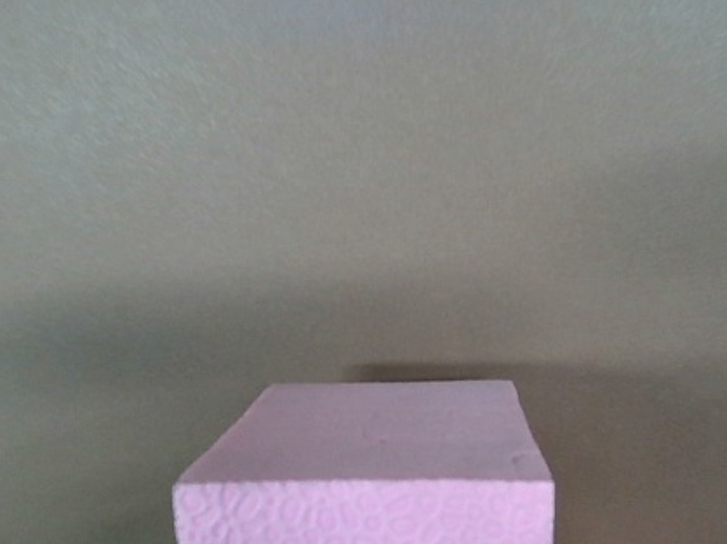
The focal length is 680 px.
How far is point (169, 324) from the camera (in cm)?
19.7
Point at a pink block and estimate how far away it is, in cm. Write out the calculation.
Position in the image: (366, 524)
Opposite edges: (178, 540), (552, 505)
Apparent span = sqrt((552 - 178)^2 + (540 - 505)^2) = 376 px
True span: about 6.0 cm
Distance from the camera = focal length * true span / apparent span = 680 * 6.0 / 376 = 10.9 cm
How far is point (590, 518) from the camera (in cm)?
19.9
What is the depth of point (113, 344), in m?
0.20
